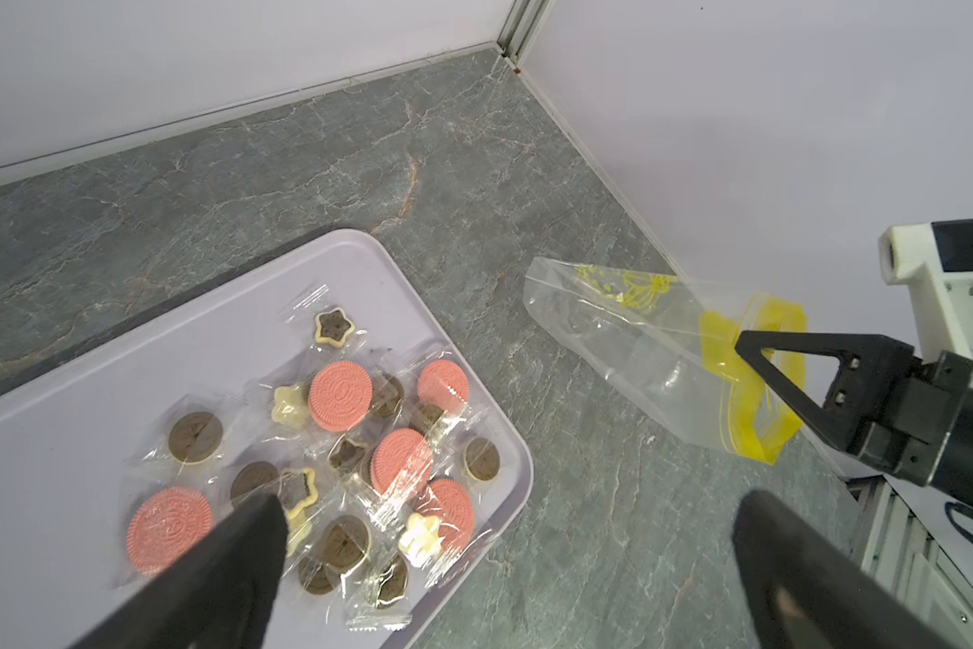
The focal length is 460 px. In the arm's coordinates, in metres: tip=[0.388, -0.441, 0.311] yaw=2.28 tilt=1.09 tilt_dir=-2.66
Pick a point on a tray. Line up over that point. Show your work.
Tray: at (16, 458)
Spot straight below the gripper: (339, 561)
Gap right in the image ≈ -0.192 m
Gap up in the image ≈ 0.048 m
Image right, in the arm's axes = (cos(yaw), sin(yaw)) = (cos(2.28), sin(2.28)) = (-0.651, 0.759)
Image up, in the arm's axes = (-sin(yaw), cos(yaw)) = (-0.759, -0.651)
Move = gap right × image right + gap up × image up = -0.192 × (-0.651, 0.759) + 0.048 × (-0.759, -0.651) = (0.089, -0.177) m
Target = tip + move = (0.388, -0.441) + (0.089, -0.177) = (0.477, -0.618) m
Distance to move = √(0.089² + (-0.177)²) = 0.198 m
Already lined up (within 0.02 m)? 0.198 ≥ 0.02, so no
